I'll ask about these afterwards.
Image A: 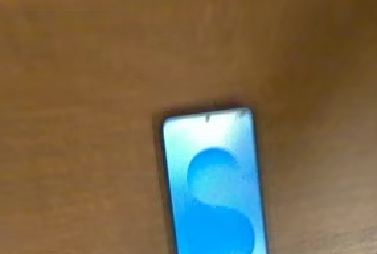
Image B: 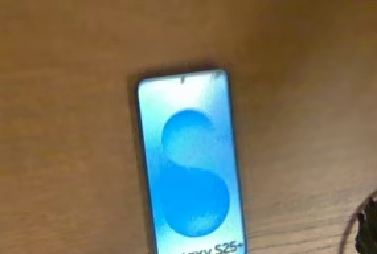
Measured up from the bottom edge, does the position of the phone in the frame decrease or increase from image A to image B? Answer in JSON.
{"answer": "increase"}
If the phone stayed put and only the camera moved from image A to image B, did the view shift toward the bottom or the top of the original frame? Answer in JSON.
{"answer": "the bottom"}
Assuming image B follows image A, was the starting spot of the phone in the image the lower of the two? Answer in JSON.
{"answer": "yes"}
